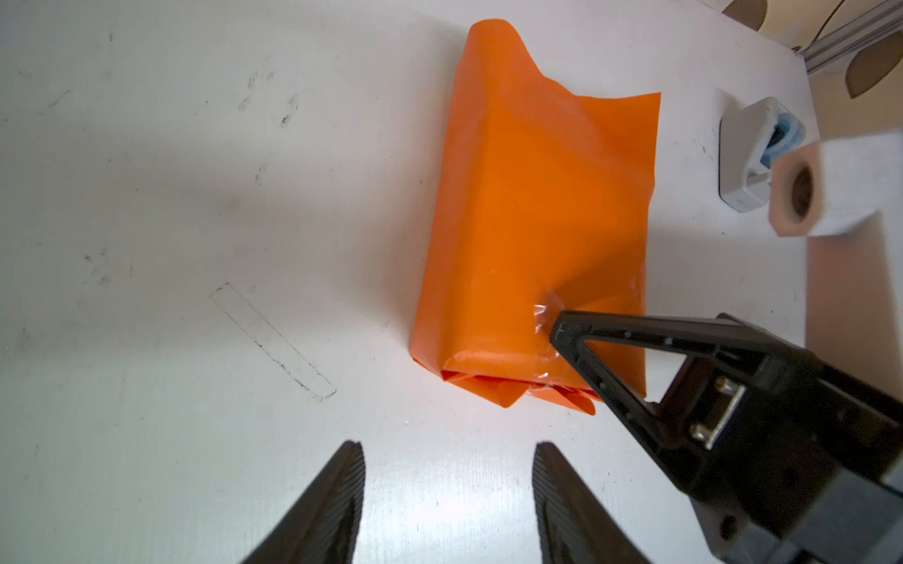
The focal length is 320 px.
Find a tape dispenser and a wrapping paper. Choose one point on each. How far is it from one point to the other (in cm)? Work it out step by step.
Tape dispenser: at (742, 161), depth ≈ 37.2 cm
Wrapping paper: at (531, 220), depth ≈ 19.8 cm
Offset across the image ≈ 31.1 cm
Depth offset = 37.2 − 19.8 = 17.4 cm
Total distance = √(offset across the image² + depth offset²) = √(31.1² + 17.4²) = 35.6 cm
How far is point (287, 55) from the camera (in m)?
0.221
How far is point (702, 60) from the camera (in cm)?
41.8
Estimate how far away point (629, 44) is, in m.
0.365
